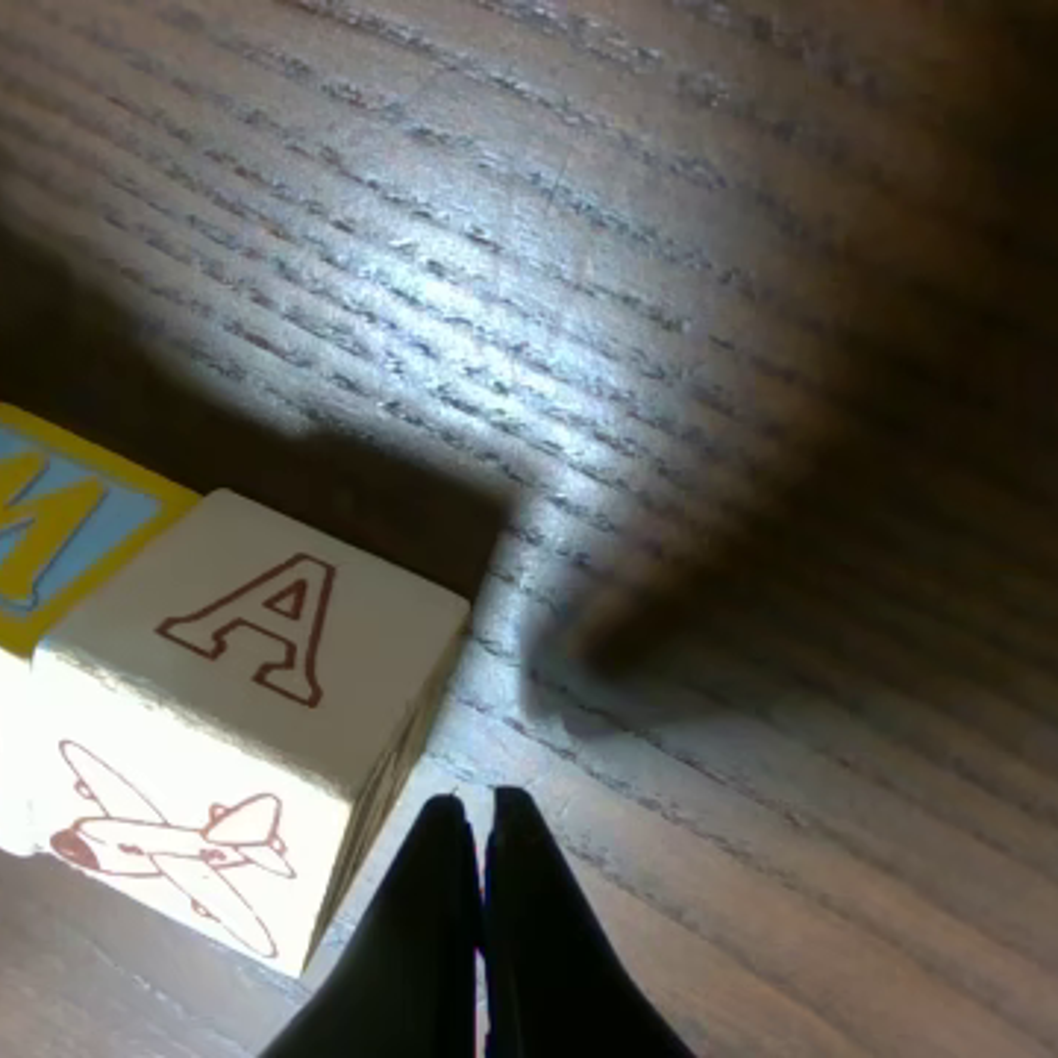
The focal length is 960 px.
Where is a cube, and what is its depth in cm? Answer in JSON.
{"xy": [242, 671], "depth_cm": 8.2}
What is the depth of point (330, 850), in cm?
7.8
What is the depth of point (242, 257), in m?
0.088
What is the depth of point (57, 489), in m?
0.097
